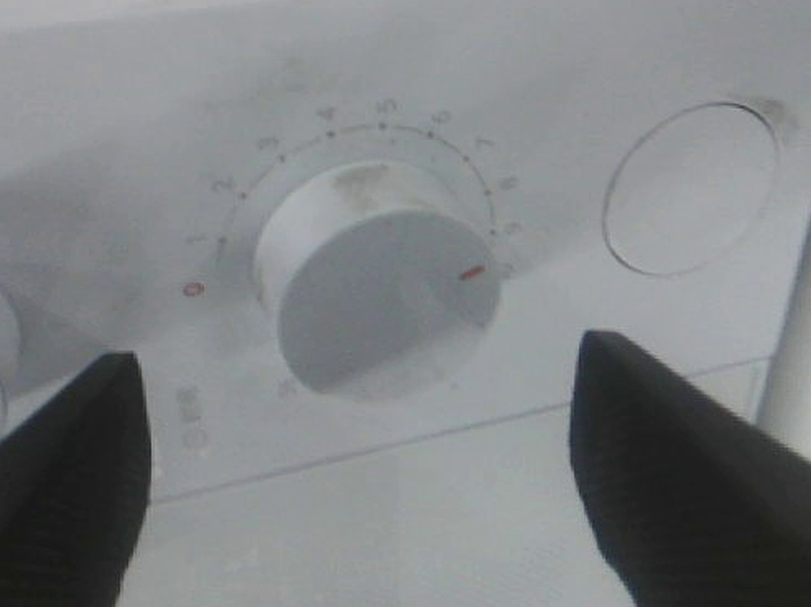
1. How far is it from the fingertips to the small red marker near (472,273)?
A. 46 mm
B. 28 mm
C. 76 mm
B
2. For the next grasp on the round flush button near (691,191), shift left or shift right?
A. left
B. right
B
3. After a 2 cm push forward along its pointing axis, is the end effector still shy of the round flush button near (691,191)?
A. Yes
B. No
A
